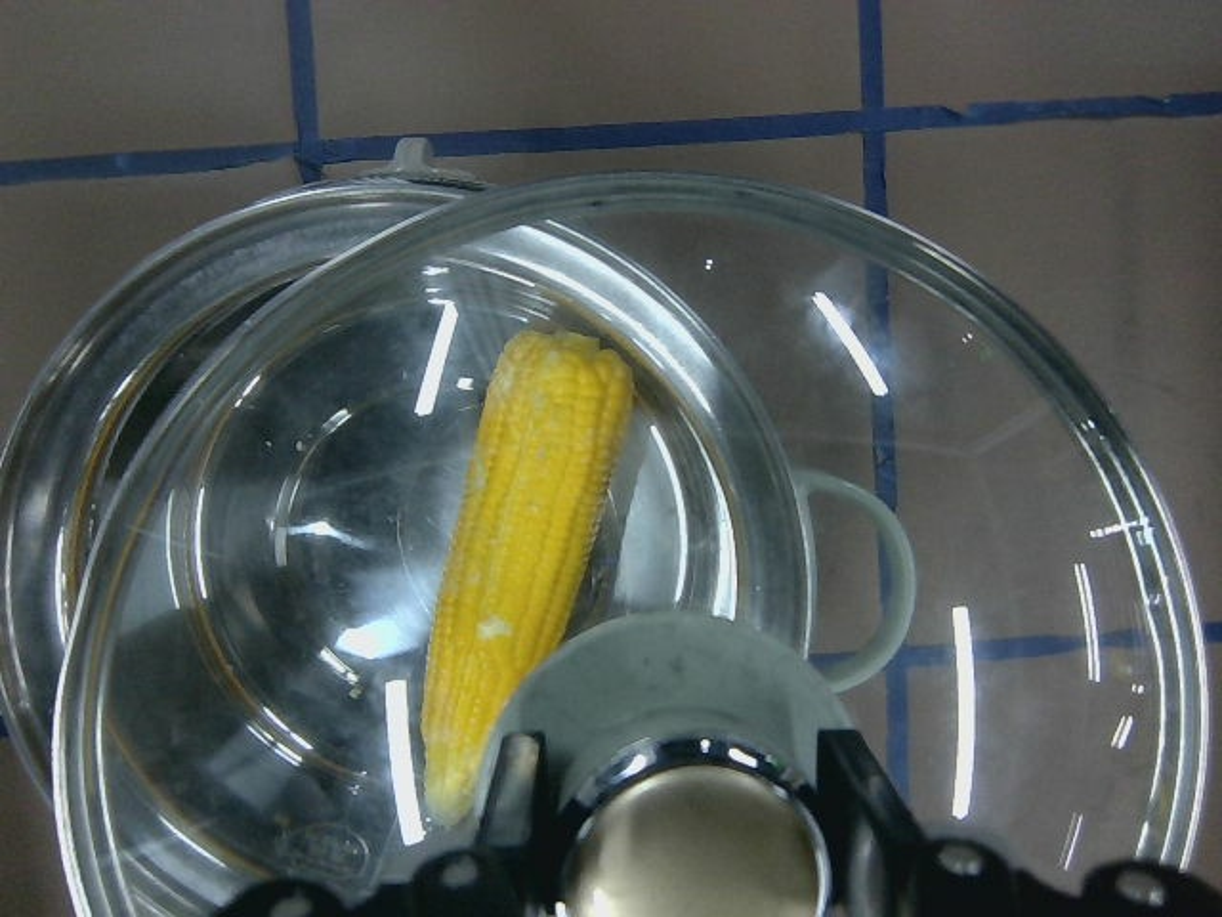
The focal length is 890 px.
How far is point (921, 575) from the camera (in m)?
0.401
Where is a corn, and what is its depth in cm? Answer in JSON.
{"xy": [524, 556], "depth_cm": 29.9}
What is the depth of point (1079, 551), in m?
0.403
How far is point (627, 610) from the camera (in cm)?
34.9
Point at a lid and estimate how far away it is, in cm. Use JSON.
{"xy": [957, 478], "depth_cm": 39.8}
